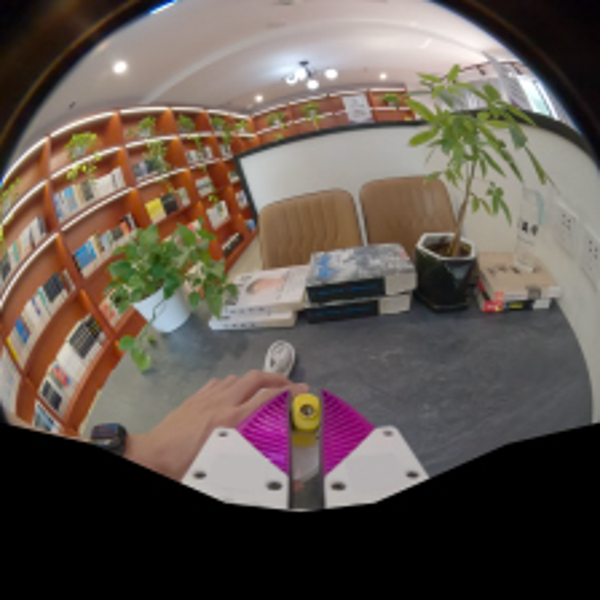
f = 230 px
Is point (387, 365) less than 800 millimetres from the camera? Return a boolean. true
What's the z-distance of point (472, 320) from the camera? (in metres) The camera is 0.353 metres from point (472, 320).
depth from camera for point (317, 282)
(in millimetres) 434 millimetres from the camera.
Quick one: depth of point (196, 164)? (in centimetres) About 237.7 centimetres from the camera.
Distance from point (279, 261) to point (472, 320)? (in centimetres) approx 79.9 centimetres
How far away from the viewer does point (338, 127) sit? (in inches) Depth: 42.6 inches.
